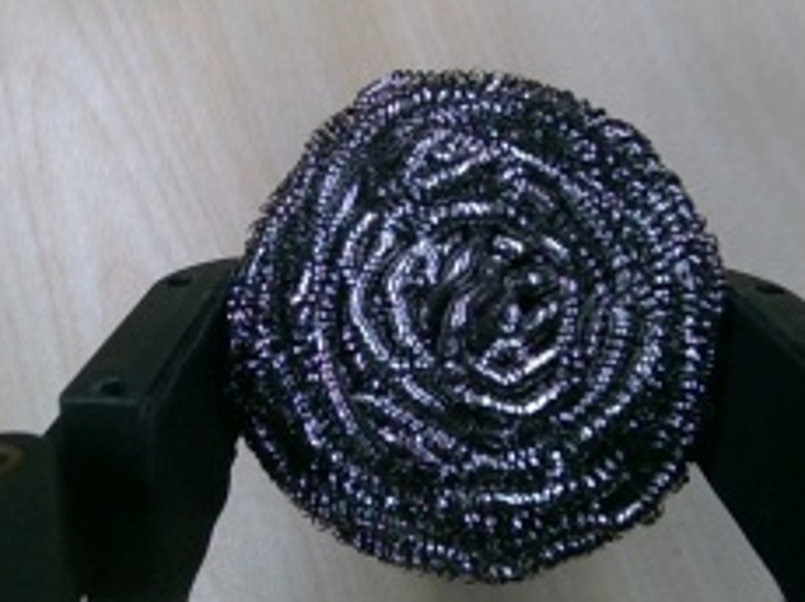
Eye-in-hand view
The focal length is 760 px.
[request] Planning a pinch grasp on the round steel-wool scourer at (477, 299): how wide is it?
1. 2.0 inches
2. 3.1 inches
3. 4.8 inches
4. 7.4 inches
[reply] 1
